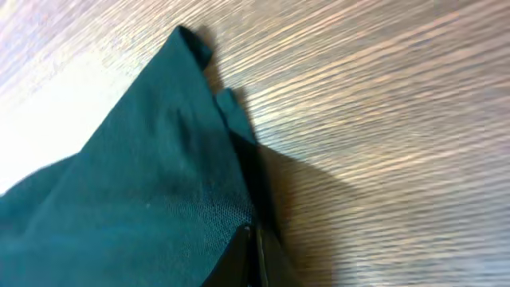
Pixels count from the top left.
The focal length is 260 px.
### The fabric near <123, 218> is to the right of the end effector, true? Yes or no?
no

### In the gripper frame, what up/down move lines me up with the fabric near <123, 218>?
down by 52 millimetres

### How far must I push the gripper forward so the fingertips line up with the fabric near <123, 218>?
69 millimetres

